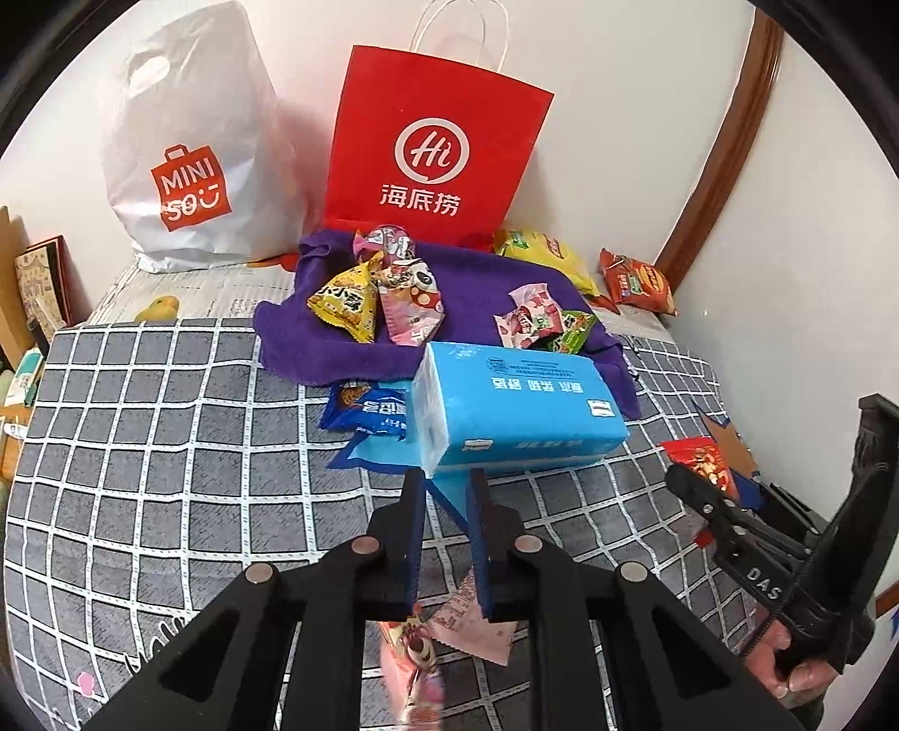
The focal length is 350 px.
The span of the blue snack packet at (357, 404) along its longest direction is 6 centimeters.
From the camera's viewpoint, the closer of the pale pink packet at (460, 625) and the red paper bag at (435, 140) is the pale pink packet.
